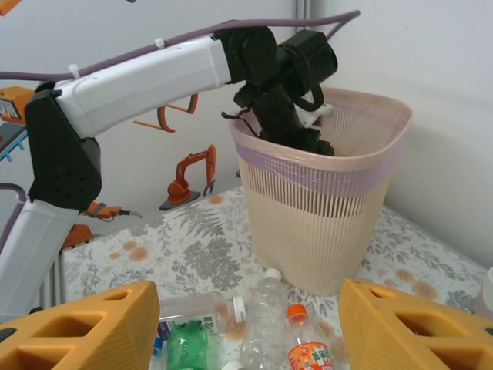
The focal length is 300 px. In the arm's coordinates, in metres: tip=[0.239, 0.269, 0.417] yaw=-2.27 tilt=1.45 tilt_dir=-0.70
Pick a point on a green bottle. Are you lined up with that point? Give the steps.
Green bottle: at (187, 341)
Spot straight below the gripper: below the image
Gap right in the image ≈ -0.108 m
Gap up in the image ≈ 0.189 m
Image right, in the arm's axes = (cos(yaw), sin(yaw)) = (cos(-2.27), sin(-2.27)) = (-0.644, -0.765)
Image up, in the arm's axes = (-sin(yaw), cos(yaw)) = (0.765, -0.644)
Move = gap right · image right + gap up · image up = -0.108 · (-0.644, -0.765) + 0.189 · (0.765, -0.644) = (0.214, -0.039) m
Target = tip + move = (0.239, 0.269) + (0.214, -0.039) = (0.453, 0.230) m
Distance to move = √(0.214² + (-0.039)²) = 0.218 m
Lined up (within 0.02 m)? 0.218 ≥ 0.02, so no
